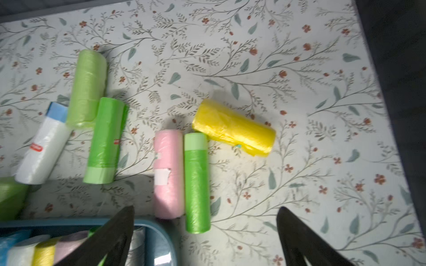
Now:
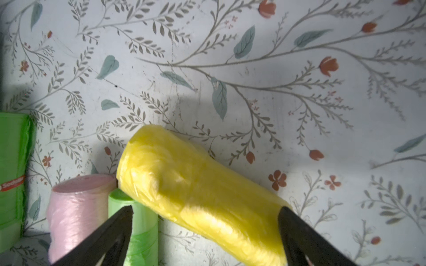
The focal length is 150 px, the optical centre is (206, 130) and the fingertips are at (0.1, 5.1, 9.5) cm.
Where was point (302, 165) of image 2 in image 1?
[277, 118]
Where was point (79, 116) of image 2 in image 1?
[157, 104]
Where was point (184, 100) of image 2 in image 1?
[217, 92]
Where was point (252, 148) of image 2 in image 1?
[253, 112]
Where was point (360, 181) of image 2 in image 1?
[304, 122]
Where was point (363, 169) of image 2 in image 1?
[304, 117]
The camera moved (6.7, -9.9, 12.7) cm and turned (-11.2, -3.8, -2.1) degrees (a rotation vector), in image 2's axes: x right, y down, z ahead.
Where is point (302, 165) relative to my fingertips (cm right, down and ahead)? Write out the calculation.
In image 1: (277, 118)
Lens distortion: small
Without the rotation = (277, 118) rotated by (11.2, 3.8, 2.1) degrees = (293, 90)
Parallax in y = 90 − 165 = -75 px
Pixels from centre = 90 − 130 = -40 px
Depth = (focal length × move down − pixels from centre × move ahead) / parallax = (150 × (-9.9) − (-40) × 12.7) / (-75) = (-1485 − (-508)) / (-75) = -977 / (-75) = 13.0 cm
Right of the camera ≈ 8.4 cm
Down from the camera ≈ 2.8 cm
Offset = (right, down, depth) − fingertips = (8.4, 2.8, 13.0) − (0.1, 5.1, 9.5) = (8.3, -2.3, 3.5) cm
If I closed now, would that point be between the fingertips? no
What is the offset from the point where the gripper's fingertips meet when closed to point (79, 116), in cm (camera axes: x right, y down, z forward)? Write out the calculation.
In image 1: (157, 104)
Lens distortion: small
Without the rotation = (157, 104) rotated by (11.2, 3.8, 2.1) degrees = (167, 71)
Parallax in x = 167 − 79 = 88 px
Pixels from centre = 167 − 206 = -39 px
Depth = (focal length × move right − pixels from centre × move ahead) / parallax = (150 × 6.7 − (-39) × 12.7) / 88 = (1005 − (-495.3)) / 88 = 1500.3 / 88 = 17.0 cm
Right of the camera = (x − centre x) × depth / focal length = (79 − 206) × 17.0 / 150 = -14.4 cm
Down from the camera = (y − centre y) × depth / focal length = (116 − 130) × 17.0 / 150 = -1.6 cm
Offset = (right, down, depth) − fingertips = (-14.4, -1.6, 17.0) − (0.1, 5.1, 9.5) = (-14.5, -6.7, 7.5) cm
If I closed now, would that point be between the fingertips? no
